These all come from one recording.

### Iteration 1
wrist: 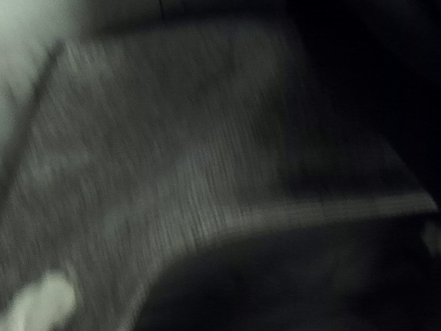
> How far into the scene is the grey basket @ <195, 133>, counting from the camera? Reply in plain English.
The camera depth at the grey basket @ <195, 133> is 23.3 cm.

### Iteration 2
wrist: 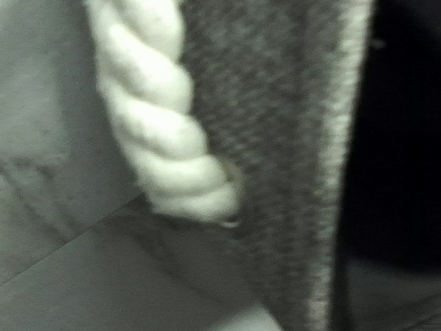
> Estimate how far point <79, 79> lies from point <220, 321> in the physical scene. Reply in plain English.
The segment joining point <220, 321> and point <79, 79> has a length of 14.4 cm.
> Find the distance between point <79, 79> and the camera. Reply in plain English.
Point <79, 79> is at a depth of 22.9 cm.
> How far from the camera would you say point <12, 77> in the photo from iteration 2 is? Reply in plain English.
The camera sees point <12, 77> in the photo from iteration 2 at a depth of 21.9 cm.

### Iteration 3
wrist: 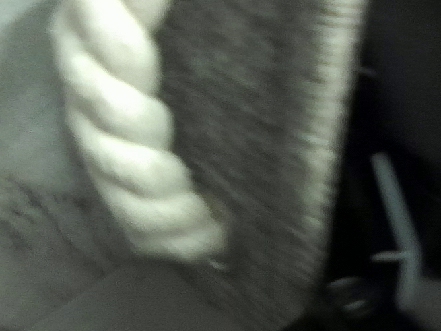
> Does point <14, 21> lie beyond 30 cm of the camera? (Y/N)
N
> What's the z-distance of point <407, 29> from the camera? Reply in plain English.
In this image, the depth of point <407, 29> is roughly 12.9 cm.
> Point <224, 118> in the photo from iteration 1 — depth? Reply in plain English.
The depth of point <224, 118> in the photo from iteration 1 is 23.5 cm.
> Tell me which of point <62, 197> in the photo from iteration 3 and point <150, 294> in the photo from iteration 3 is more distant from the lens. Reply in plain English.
Ranking point <62, 197> in the photo from iteration 3 and point <150, 294> in the photo from iteration 3 by depth, the farther comes out as point <150, 294> in the photo from iteration 3.
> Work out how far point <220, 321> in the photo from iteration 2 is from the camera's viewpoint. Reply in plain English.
Along the camera's viewing axis, point <220, 321> in the photo from iteration 2 is 32.4 cm out.
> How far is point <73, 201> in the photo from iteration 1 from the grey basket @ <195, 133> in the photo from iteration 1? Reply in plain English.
The direct distance between point <73, 201> in the photo from iteration 1 and the grey basket @ <195, 133> in the photo from iteration 1 works out to 4.8 cm.
